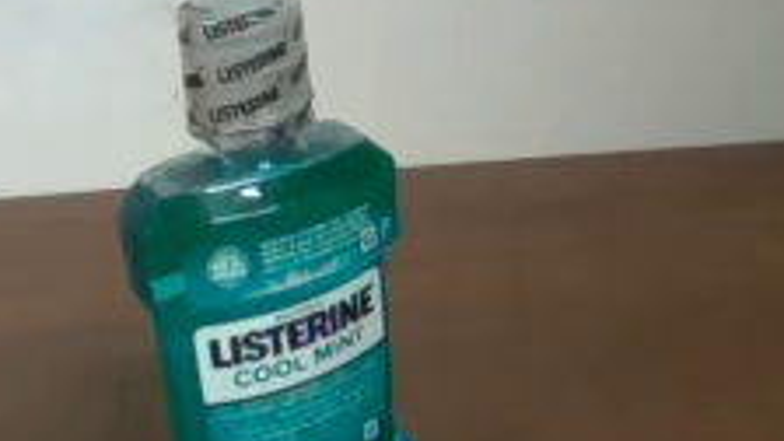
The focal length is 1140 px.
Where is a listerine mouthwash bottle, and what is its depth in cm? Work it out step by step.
Location: (257, 218)
Endpoints: (143, 297), (384, 280)
Apparent span = sqrt((384 - 143)^2 + (297 - 280)^2) = 242 px
Real span ≈ 6.6 cm
Distance from the camera = focal length * real span / apparent span = 1140 * 6.6 / 242 = 31.1 cm
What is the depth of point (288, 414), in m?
0.32
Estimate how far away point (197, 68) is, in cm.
28.2
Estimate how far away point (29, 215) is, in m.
0.61
